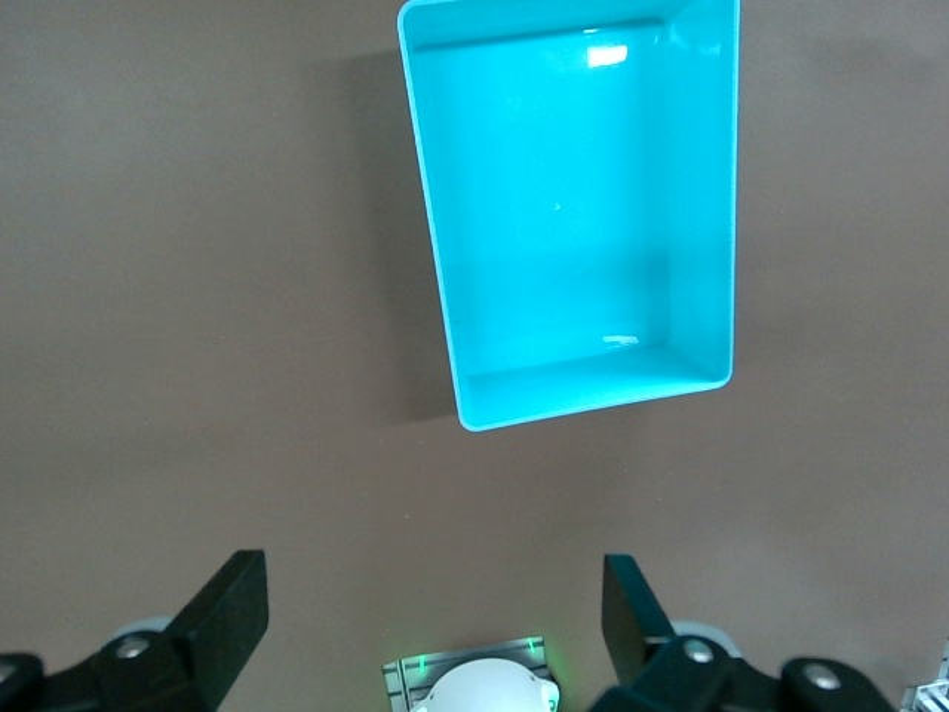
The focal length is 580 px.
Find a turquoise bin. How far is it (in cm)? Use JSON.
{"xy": [574, 122], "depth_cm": 51.0}
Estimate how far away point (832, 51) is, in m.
0.517
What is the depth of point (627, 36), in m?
0.492
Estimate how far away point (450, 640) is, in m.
0.680
